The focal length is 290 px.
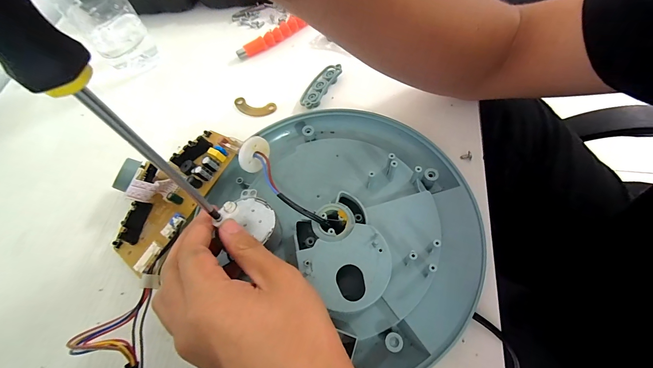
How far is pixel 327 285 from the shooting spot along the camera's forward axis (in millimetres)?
213

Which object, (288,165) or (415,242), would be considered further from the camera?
(288,165)

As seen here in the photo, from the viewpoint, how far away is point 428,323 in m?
0.211

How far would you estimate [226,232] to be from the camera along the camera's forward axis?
0.674 ft

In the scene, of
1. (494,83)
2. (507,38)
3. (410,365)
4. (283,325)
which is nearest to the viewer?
(283,325)

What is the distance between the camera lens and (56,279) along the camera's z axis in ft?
0.882

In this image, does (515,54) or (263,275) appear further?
(515,54)

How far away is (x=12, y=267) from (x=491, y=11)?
0.492 meters

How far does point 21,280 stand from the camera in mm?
272

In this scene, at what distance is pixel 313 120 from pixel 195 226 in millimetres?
162

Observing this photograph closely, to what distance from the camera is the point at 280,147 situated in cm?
29.7

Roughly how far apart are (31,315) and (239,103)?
27.9cm

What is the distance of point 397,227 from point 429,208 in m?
0.033

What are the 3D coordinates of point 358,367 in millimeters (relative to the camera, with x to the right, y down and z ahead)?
(24, 135, 211)

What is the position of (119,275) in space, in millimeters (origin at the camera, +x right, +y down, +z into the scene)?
(-190, 84, 263)

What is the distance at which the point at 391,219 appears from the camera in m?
0.243

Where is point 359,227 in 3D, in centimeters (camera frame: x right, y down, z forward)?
(2.7, 3.5, 23.1)

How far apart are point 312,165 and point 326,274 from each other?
10.5cm

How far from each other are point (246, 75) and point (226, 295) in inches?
11.92

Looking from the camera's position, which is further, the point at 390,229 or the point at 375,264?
the point at 390,229

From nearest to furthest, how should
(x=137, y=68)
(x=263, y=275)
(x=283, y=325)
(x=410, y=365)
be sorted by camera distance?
(x=283, y=325), (x=263, y=275), (x=410, y=365), (x=137, y=68)

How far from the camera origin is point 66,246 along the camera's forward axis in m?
0.281

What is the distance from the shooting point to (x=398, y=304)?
0.212 m
